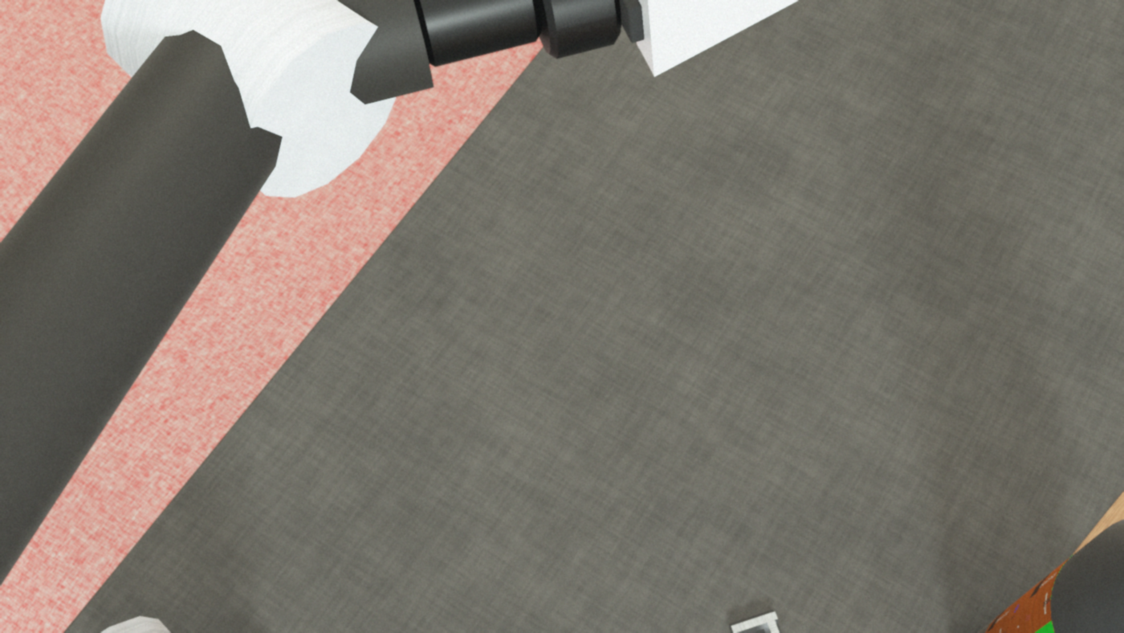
Input: Using depth, how far is the point at 435,98 from the point at 1016,545 (centimeters)?
Output: About 124.6 cm.
Input: At what distance from the camera does the point at 57,186 appear (centimeters)?
Output: About 44.7 cm.
Input: i need the depth for the point at 372,256
Measure in centimeters.
Output: About 82.5 cm.
Input: Which is the closer of the two, the point at 331,69 or the point at 1013,594?
Output: The point at 331,69.
Input: For my depth test, please say which of the point at 435,98 and the point at 1016,545 is the farther object.
Output: The point at 435,98.
Input: How far away does the point at 275,416 sit from the point where this was shot (centimeters)?
Output: About 77.2 cm.
